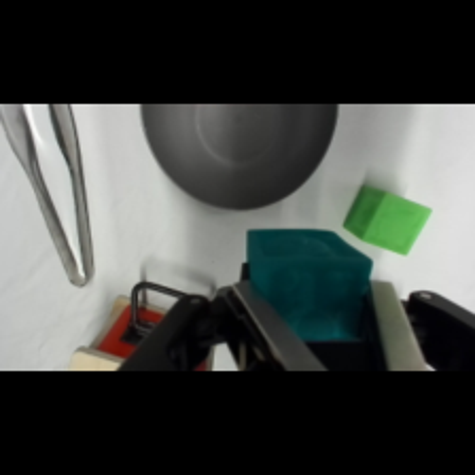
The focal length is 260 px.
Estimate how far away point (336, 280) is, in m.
0.111
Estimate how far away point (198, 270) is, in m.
0.343
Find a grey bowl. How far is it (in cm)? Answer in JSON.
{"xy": [223, 155], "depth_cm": 29.3}
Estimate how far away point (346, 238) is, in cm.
33.1
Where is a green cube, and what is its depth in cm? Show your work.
Pixel: (380, 219)
Edge pixels: (377, 244), (396, 196)
Size in pixels = sqrt((396 - 377)**2 + (244 - 196)**2) = 52 px
Real size ~ 5.3 cm
Depth = focal length * real size / size in pixels = 260 * 5.3 / 52 = 26.5 cm
